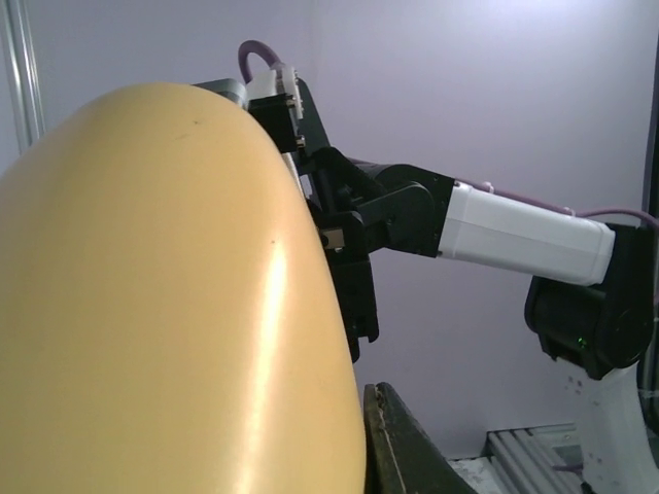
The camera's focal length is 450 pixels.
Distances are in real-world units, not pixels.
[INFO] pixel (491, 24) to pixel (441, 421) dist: 694 mm
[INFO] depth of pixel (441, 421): 830 mm
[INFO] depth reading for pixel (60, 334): 63 mm
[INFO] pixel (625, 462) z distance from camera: 438 mm
